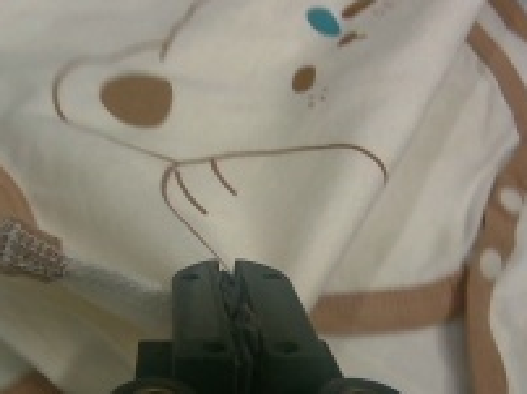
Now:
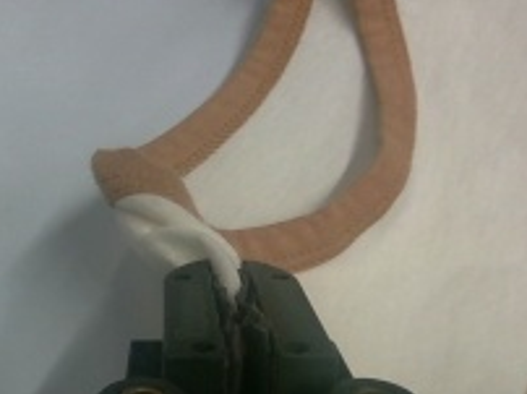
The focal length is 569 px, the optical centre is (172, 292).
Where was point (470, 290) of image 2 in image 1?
[113, 33]
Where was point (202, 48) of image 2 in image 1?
out of view
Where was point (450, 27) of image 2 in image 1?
out of view
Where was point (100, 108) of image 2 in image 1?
out of view
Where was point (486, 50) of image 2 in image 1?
out of view
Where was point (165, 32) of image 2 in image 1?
out of view
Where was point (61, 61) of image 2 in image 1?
out of view
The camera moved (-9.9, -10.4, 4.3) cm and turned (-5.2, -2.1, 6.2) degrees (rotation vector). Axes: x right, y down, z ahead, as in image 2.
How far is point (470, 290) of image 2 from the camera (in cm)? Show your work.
Same point in image 1: (113, 33)
Lens distortion: small
Corrected for the turn = (113, 33) rotated by (5.2, 2.1, -6.2) degrees = (100, -24)
Shift in x = 100 - 470 = -370 px
Pixels from centre = 100 - 172 = -72 px
Depth = (focal length * move right - pixels from centre * move ahead) / shift = (569 * (-9.9) - (-72) * 4.3) / (-370) = (-5633.1 - (-309.6)) / (-370) = -5323.5 / (-370) = 14.4 cm
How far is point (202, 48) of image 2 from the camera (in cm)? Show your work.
Same point in image 1: out of view, so can't triangulate
Estimated depth ~ 16.6 cm
